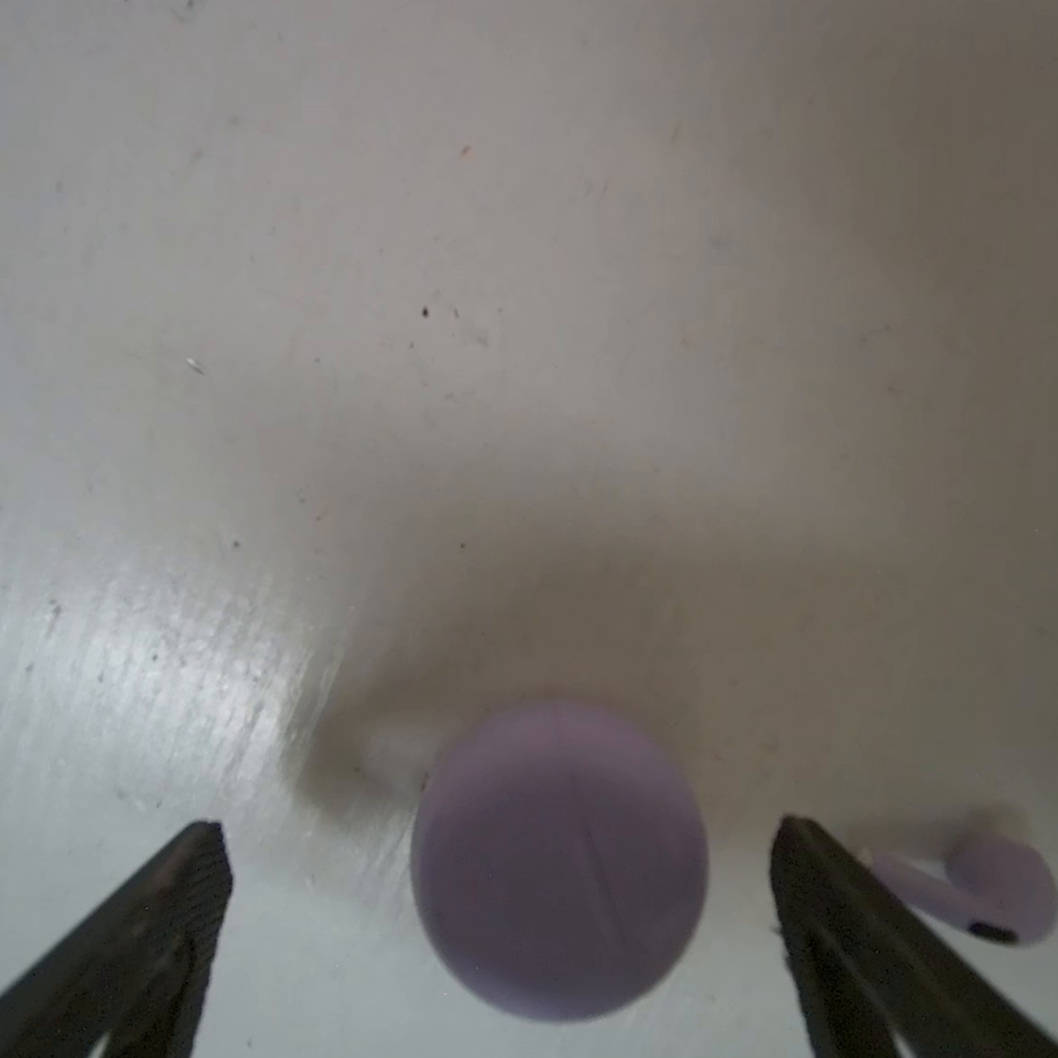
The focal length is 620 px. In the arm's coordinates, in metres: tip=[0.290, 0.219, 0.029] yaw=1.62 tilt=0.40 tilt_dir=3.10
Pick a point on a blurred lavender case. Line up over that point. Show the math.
Blurred lavender case: pixel (561, 867)
Where the gripper would land: (493, 839)
Offset right in the picture ≈ 0.011 m
Offset up in the picture ≈ -0.005 m
Picture right, in the arm's axes = (cos(yaw), sin(yaw)) = (cos(1.62), sin(1.62)) = (-0.049, 0.999)
Picture up, in the arm's axes = (-sin(yaw), cos(yaw)) = (-0.999, -0.049)
Move = offset right · picture right + offset up · picture up = 0.011 · (-0.049, 0.999) + (-0.005) · (-0.999, -0.049) = (0.004, 0.011) m
Goal = tip + move = (0.290, 0.219) + (0.004, 0.011) = (0.294, 0.230) m
Length of the move = √(0.004² + 0.011²) = 0.012 m
Lined up already (within 0.02 m)? 0.012 < 0.02, so yes
